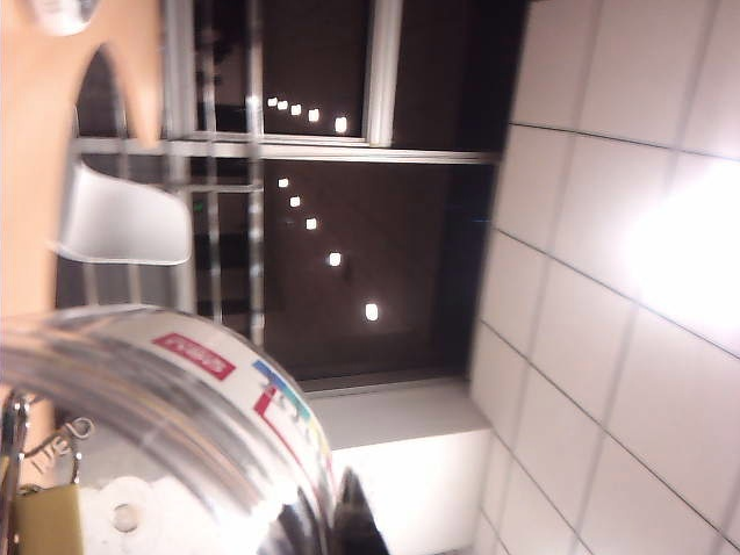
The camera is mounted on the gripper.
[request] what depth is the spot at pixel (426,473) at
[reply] Roughly 3.001 m.
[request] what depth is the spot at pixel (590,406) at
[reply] Roughly 2.214 m.
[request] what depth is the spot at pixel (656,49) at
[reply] Roughly 1.851 m.
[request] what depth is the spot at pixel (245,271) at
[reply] Roughly 3.022 m.
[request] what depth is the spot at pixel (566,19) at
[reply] Roughly 2.310 m.
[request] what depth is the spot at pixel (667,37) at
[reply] Roughly 1.807 m.
